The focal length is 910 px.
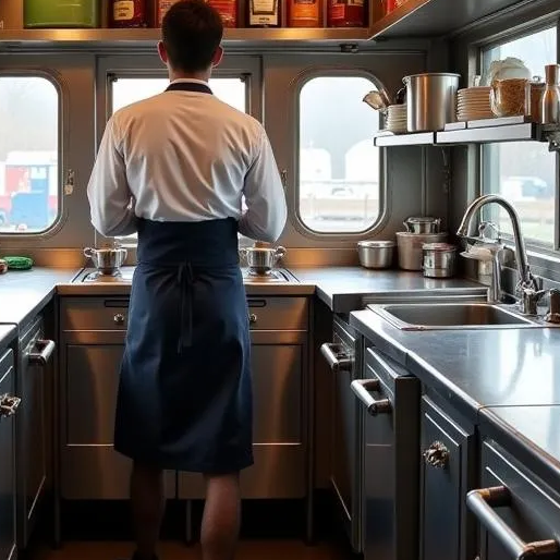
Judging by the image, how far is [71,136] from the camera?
4.05 m

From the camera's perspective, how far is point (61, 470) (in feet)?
11.4

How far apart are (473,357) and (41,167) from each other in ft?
8.07

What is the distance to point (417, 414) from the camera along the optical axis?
2410 millimetres

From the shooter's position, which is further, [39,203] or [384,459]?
[39,203]

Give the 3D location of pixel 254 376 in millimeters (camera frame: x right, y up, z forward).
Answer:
(-103, -370, 3575)

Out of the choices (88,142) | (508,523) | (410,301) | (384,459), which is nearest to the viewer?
(508,523)

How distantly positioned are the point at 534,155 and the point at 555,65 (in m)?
0.97

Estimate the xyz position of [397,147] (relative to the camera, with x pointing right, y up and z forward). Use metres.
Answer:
(0.53, 0.61, 4.21)

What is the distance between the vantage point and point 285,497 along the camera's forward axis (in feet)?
11.9

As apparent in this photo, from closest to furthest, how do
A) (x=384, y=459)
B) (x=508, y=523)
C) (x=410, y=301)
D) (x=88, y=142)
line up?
(x=508, y=523), (x=384, y=459), (x=410, y=301), (x=88, y=142)

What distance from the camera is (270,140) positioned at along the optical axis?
13.8 feet

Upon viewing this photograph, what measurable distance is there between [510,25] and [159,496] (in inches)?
82.7

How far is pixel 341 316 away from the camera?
10.9ft

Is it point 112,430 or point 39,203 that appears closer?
point 112,430

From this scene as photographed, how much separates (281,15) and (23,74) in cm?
120

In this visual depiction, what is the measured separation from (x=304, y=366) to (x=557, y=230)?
3.48 feet

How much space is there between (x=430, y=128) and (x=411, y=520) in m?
1.53

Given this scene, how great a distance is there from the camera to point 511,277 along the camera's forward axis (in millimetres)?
3192

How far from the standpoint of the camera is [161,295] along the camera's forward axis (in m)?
2.69

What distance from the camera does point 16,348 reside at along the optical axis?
275 centimetres

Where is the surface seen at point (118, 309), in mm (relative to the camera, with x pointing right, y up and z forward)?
(-619, -115, 3466)

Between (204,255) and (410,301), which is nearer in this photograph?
(204,255)
